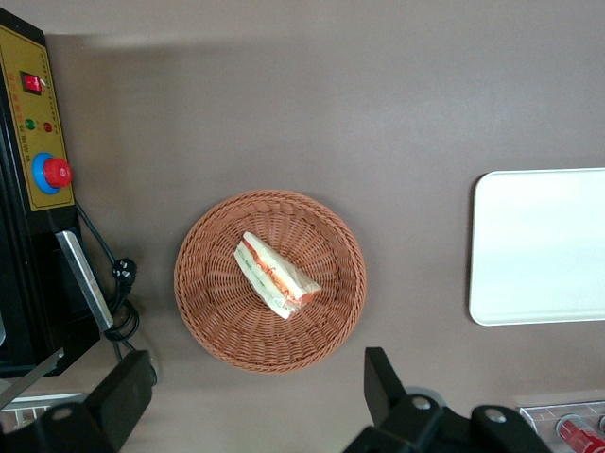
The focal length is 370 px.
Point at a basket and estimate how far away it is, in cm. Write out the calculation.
Pixel: (208, 301)
Edge pixels: (174, 281), (366, 281)
Apparent span = 366 − 174 = 192 px
True span ≈ 29.2 cm
Depth = focal length × true span ÷ apparent span = 370 × 29.2 ÷ 192 = 56.3 cm
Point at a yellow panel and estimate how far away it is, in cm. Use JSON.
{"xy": [39, 123], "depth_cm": 50.4}
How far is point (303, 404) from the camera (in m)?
0.661
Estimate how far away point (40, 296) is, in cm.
48.2
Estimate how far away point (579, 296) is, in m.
0.634
